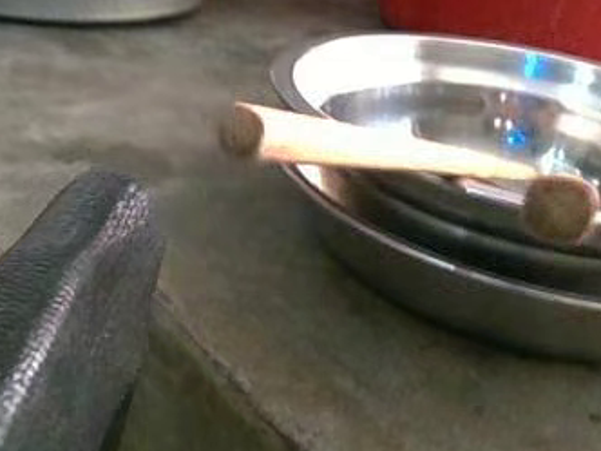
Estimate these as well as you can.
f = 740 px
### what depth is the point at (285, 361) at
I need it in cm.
about 18.3 cm

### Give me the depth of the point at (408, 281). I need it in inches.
about 7.5 in

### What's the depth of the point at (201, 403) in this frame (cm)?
about 18.8 cm

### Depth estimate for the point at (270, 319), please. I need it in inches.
about 7.8 in

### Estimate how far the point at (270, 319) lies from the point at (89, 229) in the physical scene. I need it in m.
about 0.120 m

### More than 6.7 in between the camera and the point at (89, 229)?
nope

